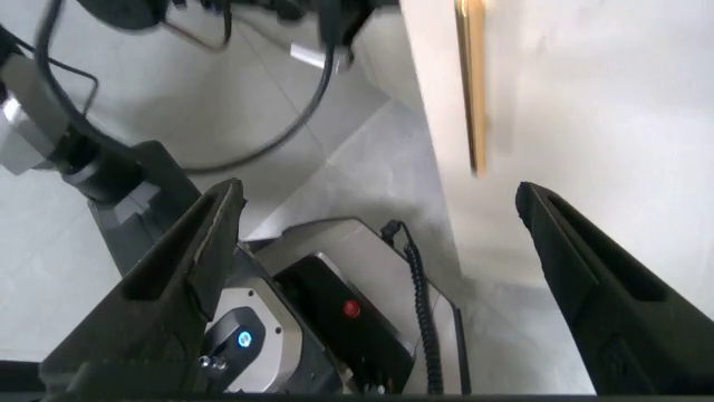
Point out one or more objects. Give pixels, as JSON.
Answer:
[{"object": "door handle", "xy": [472, 78]}]

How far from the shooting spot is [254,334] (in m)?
0.494

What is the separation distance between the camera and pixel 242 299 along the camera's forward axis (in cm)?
51.0

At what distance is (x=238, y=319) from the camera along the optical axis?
1.662 ft

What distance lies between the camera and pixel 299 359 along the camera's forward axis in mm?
492
